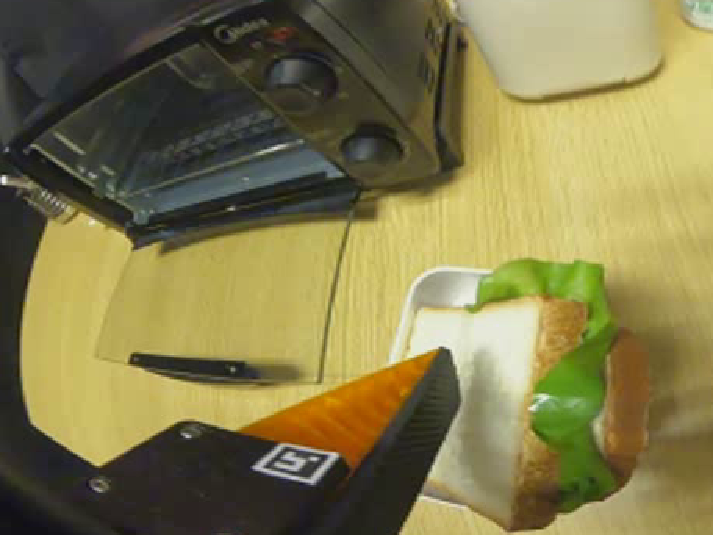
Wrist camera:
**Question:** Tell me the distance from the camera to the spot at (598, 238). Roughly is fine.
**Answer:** The camera is 259 millimetres from the spot at (598, 238).

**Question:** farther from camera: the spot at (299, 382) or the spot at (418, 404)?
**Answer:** The spot at (299, 382) is further away.

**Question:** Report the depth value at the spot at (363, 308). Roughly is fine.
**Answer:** The spot at (363, 308) sits about 333 millimetres away.

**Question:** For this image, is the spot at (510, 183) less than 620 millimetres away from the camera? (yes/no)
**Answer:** Yes

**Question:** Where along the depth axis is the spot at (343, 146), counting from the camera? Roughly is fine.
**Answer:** Close to 307 millimetres.

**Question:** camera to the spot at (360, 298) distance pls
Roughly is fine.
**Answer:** Estimated at 338 millimetres.

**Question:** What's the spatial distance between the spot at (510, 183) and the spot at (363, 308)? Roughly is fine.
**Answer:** Somewhere around 132 millimetres.

